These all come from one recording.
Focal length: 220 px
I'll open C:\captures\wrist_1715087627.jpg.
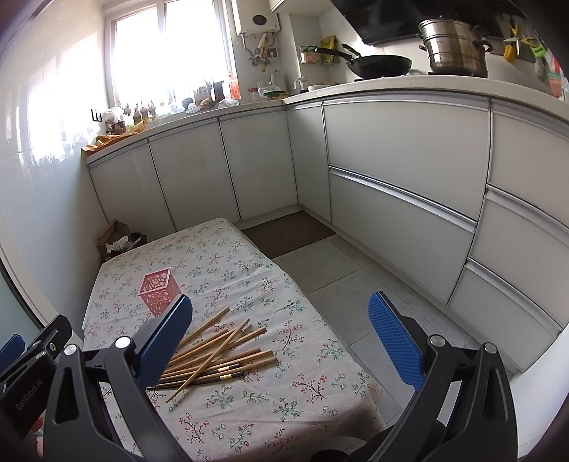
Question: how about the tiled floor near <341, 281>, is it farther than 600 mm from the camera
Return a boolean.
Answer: True

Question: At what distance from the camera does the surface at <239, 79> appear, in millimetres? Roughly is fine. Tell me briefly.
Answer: 1396 mm.

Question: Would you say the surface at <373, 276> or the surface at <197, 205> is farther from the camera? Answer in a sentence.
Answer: The surface at <197, 205> is the more distant one.

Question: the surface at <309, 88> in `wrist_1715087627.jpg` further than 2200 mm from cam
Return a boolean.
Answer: False

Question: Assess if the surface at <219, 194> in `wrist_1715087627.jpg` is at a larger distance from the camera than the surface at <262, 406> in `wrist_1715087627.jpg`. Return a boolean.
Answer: True

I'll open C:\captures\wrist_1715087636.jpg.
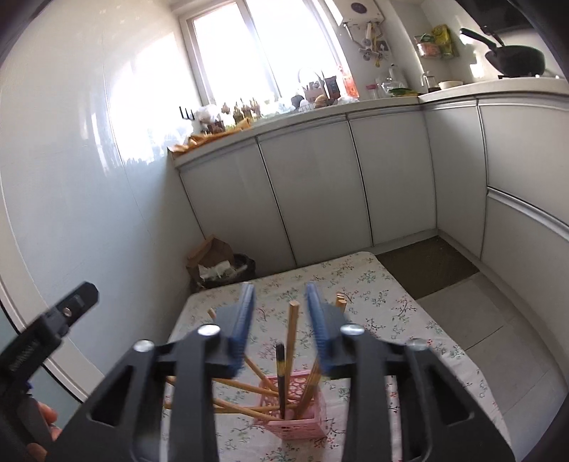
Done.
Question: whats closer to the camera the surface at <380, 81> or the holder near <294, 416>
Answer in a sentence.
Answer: The closer one is the holder near <294, 416>.

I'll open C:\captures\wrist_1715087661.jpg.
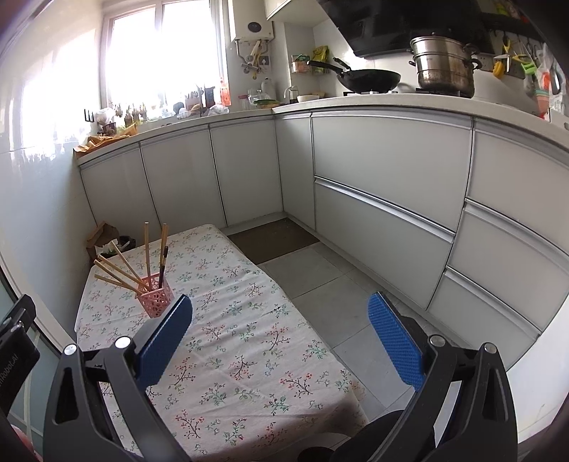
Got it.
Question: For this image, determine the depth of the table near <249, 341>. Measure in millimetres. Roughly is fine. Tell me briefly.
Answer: About 396 mm from the camera.

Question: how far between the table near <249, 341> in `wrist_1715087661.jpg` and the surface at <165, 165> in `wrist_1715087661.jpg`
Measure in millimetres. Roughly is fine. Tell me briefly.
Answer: Approximately 1032 mm.

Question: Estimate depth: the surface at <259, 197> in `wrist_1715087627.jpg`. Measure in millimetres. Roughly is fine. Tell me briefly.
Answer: Close to 1333 mm.

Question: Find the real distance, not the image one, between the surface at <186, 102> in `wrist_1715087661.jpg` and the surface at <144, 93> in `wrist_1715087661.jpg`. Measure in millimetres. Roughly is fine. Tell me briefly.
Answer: Close to 411 mm.

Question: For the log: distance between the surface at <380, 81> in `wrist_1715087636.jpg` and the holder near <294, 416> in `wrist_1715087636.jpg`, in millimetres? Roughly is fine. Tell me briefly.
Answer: roughly 1615 mm

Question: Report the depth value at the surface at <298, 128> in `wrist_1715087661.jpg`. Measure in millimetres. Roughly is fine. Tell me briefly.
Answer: Roughly 1024 mm.

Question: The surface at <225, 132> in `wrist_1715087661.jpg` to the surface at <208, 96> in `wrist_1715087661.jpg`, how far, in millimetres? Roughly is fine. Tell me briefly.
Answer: Close to 625 mm.

